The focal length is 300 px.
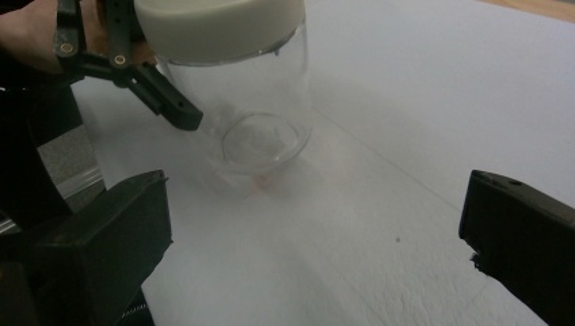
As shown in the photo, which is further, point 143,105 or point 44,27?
point 143,105

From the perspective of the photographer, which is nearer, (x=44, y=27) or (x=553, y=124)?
(x=44, y=27)

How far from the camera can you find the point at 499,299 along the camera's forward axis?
166mm

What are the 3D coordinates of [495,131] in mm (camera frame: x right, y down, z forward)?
(176, -27, 245)

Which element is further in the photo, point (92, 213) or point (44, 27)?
point (44, 27)

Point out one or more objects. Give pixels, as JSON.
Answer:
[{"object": "clear jar", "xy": [251, 116]}]

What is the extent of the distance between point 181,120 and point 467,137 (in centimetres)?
22.5

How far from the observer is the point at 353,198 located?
221 millimetres

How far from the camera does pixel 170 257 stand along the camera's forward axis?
0.21 meters

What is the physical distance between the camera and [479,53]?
31.9 centimetres

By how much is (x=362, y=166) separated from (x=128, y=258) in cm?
19.9

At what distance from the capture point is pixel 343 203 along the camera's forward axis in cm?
22.0

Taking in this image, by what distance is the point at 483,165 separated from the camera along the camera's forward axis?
0.22 meters

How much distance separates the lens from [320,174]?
23.9 centimetres

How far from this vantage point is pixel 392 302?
6.77 inches

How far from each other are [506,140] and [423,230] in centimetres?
11.4

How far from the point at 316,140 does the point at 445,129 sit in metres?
0.11

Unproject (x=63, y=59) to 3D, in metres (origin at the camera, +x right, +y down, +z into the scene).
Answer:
(-0.105, -0.049, 0.138)
